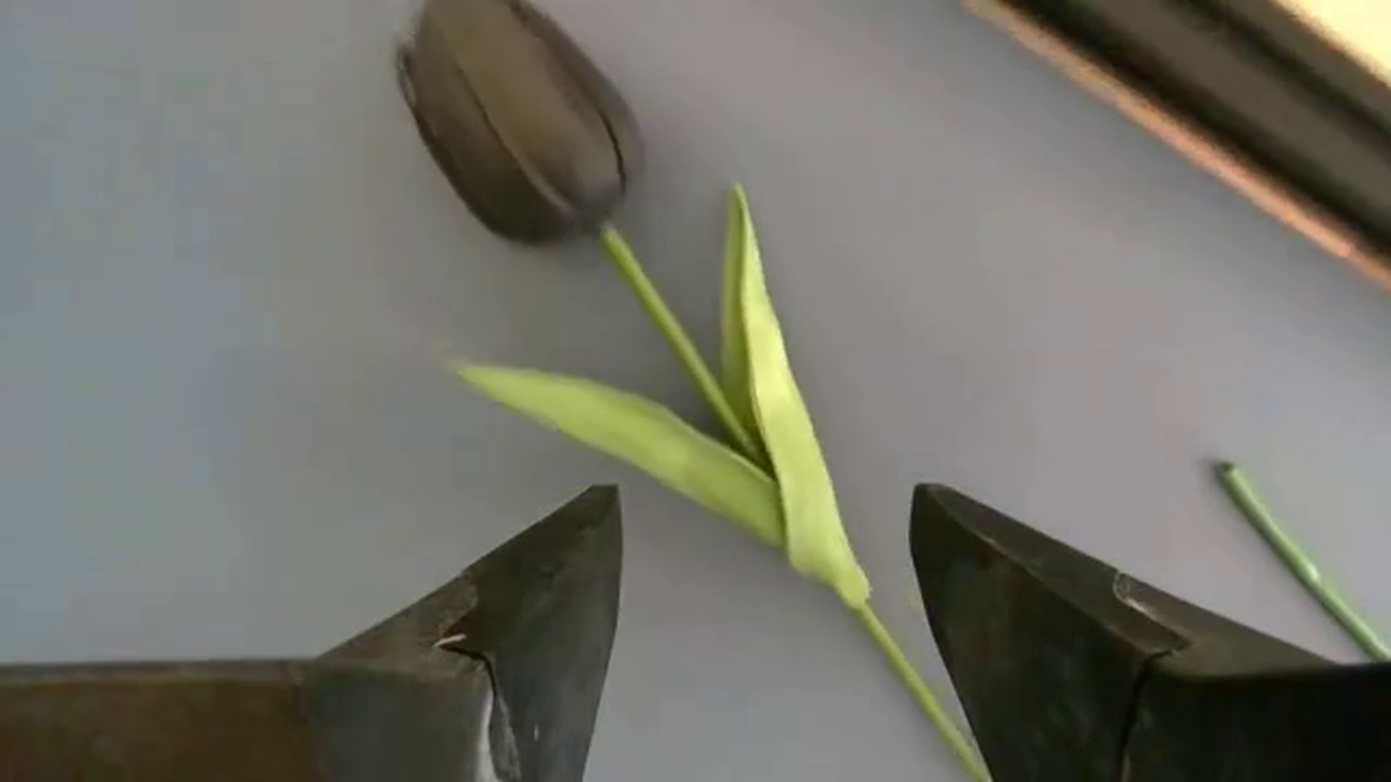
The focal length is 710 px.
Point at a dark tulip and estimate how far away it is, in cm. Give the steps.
Pixel: (518, 140)
Edges: (445, 177), (580, 54)
Span in the image = √((580 - 445)² + (177 - 54)²) = 183 px
Actual span ≈ 3.2 cm
Distance from the camera = focal length × actual span / span in the image = 710 × 3.2 / 183 = 12.4 cm
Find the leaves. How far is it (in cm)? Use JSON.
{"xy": [750, 424], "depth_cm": 15.7}
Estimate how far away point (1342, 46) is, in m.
0.140
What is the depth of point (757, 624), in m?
0.181
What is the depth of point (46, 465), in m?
0.149
